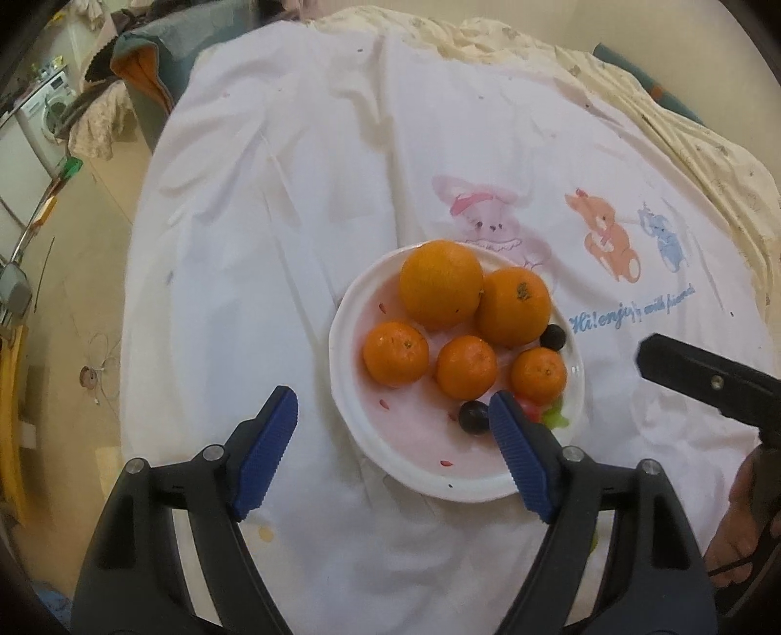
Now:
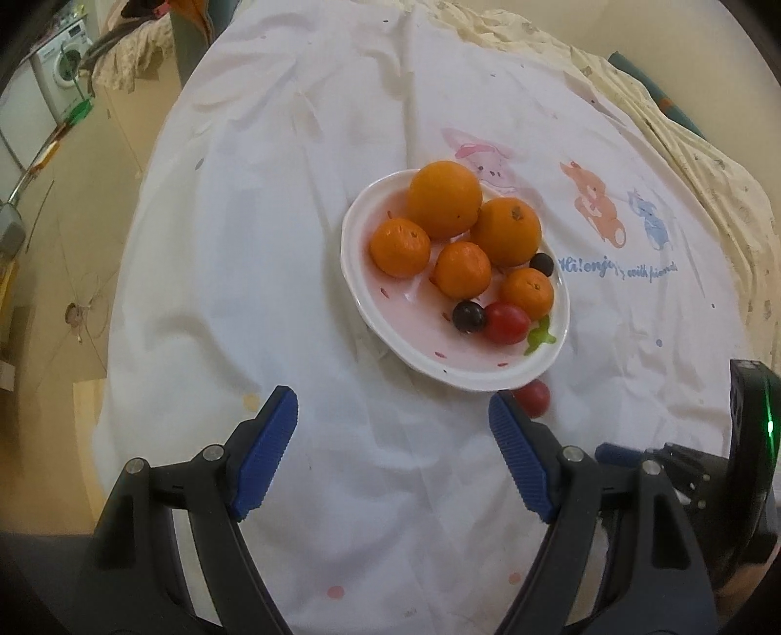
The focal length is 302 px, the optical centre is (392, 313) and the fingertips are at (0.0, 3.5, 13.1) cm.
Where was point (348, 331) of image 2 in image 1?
[349, 452]
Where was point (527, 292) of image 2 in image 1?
[537, 382]
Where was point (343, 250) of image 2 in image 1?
[333, 372]
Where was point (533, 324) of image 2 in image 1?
[545, 407]
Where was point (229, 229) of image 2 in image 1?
[210, 357]
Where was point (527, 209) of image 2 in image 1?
[534, 282]
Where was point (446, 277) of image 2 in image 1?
[448, 381]
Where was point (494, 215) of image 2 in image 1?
[498, 297]
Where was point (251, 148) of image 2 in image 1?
[223, 245]
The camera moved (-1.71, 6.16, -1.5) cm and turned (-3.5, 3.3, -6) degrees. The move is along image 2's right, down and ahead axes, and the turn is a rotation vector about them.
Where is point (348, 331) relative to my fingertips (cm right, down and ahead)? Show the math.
Match in image 1: (349, 452)
Lens distortion: too large to triangulate
Depth by eye ≈ 19.1 cm
Right of the camera = (x - centre x) · depth / focal length = (348 - 392) · 19.1 / 302 = -2.8 cm
Down from the camera = (y - centre y) · depth / focal length = (331 - 313) · 19.1 / 302 = 1.1 cm
From the fingertips = (right, down, depth) - fingertips = (-2.8, 1.1, 19.1) - (0.0, 3.5, 13.1) = (-2.8, -2.4, 6.0) cm
Would closing now pinch that exact spot? no
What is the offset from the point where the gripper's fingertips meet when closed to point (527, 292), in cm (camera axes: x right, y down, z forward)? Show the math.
Match in image 1: (537, 382)
Lens distortion: too large to triangulate
Depth by eye ≈ 21.6 cm
Right of the camera ≈ 10.4 cm
Down from the camera ≈ -1.6 cm
From the fingertips = (right, down, depth) - fingertips = (10.4, -1.6, 21.6) - (0.0, 3.5, 13.1) = (10.4, -5.1, 8.5) cm
Would closing now pinch that exact spot? no
